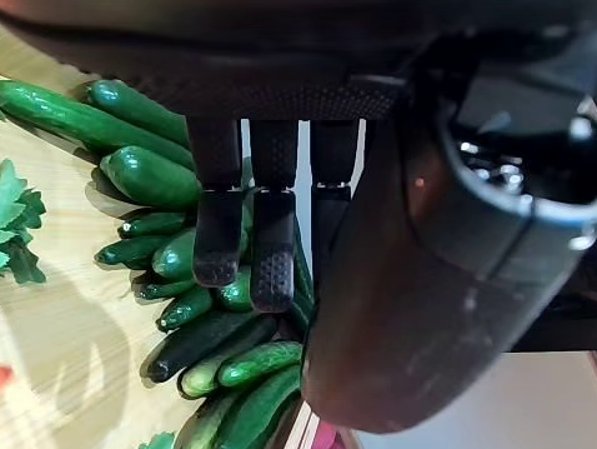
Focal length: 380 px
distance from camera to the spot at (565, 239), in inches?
I'd say 2 inches.
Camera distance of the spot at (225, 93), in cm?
About 8 centimetres from the camera.
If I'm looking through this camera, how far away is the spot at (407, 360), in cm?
7 centimetres or so.
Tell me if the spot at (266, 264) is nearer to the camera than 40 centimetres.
yep
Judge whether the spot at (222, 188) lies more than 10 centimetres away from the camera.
yep
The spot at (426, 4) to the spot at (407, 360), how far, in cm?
approx 6 centimetres
